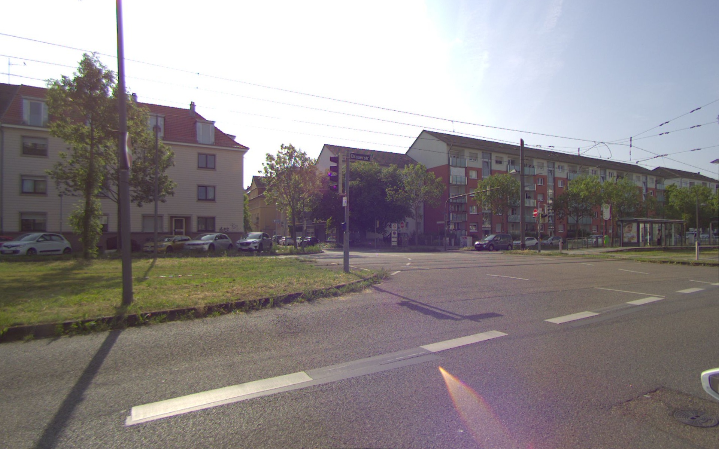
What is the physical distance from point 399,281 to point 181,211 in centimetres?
3180

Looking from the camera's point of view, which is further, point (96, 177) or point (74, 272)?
point (96, 177)

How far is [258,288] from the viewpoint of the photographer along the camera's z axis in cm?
752

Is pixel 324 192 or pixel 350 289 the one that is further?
pixel 324 192

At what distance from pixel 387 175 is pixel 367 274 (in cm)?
3494

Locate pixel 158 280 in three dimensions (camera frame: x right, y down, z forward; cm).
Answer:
(-509, 129, 924)

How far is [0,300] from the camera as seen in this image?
5863 millimetres

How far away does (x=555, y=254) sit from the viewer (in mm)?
21383

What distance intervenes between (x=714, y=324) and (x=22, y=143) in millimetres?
42242

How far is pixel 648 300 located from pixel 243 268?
11.1m

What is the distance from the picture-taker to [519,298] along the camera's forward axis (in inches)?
305

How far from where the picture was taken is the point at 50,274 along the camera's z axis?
10.1m

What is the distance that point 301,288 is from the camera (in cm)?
750

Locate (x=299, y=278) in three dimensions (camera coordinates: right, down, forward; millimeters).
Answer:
(-1563, 1213, 9104)

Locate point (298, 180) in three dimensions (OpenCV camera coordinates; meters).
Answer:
(-5.51, -3.91, 31.92)

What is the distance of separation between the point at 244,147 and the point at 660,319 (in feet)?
122

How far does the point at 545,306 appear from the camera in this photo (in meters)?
7.11

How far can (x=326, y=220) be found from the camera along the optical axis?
47892mm

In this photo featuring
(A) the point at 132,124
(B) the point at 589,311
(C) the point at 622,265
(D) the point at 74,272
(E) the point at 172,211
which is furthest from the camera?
(E) the point at 172,211

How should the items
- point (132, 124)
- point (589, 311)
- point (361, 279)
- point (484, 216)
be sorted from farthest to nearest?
point (484, 216) > point (132, 124) > point (361, 279) > point (589, 311)

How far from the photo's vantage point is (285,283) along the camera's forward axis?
323 inches

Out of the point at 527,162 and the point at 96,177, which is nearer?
the point at 96,177

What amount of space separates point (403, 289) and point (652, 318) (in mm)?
4567
